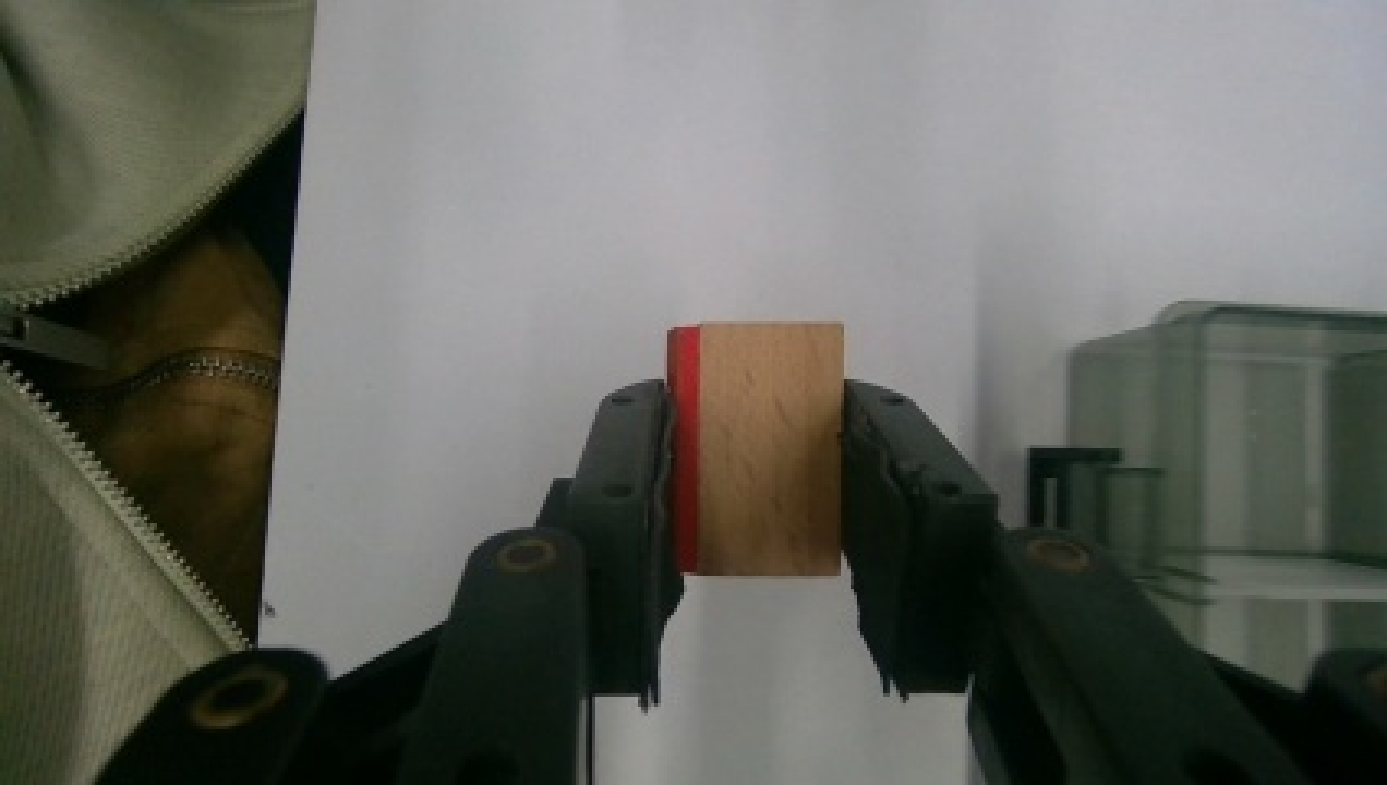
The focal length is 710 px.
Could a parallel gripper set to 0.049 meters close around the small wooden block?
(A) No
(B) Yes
B
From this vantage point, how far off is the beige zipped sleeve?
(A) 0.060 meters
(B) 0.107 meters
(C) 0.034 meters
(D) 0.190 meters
D
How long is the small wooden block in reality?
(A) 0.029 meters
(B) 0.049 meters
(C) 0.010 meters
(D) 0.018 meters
A
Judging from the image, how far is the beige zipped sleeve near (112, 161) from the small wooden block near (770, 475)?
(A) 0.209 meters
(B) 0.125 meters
A
